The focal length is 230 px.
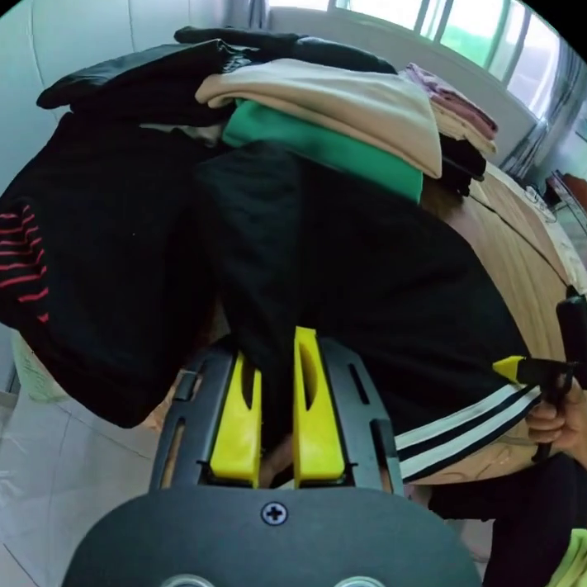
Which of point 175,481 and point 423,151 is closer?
point 175,481

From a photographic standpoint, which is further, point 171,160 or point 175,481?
point 171,160

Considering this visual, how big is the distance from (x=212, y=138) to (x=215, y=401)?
0.248m

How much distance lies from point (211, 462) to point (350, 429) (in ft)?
0.148

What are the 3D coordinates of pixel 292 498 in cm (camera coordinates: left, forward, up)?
(-0.1, 4.1, -4.8)

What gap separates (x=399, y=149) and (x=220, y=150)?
0.171 meters

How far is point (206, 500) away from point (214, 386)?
0.140 feet

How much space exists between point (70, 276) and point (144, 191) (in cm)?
7.8

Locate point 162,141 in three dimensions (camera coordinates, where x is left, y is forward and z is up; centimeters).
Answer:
(10.7, 16.0, 13.6)

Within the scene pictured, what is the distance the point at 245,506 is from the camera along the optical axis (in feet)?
0.125

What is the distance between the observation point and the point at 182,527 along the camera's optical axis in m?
0.031

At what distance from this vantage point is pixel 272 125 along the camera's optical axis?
0.191 metres

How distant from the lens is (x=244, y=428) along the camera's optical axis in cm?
6.4

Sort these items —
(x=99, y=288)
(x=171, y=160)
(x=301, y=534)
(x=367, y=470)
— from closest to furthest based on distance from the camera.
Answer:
(x=301, y=534) < (x=367, y=470) < (x=99, y=288) < (x=171, y=160)

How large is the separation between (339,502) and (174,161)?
22.5cm

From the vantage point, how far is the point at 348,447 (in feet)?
0.198

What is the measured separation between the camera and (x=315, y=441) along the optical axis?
0.206 ft

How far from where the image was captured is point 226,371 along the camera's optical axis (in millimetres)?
84

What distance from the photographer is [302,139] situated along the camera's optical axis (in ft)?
0.636

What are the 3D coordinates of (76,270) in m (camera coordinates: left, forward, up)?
(0.120, 0.096, 0.019)

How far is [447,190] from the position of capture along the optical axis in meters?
0.443

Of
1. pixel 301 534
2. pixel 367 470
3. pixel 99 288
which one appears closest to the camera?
pixel 301 534

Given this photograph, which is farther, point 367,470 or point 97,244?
point 97,244
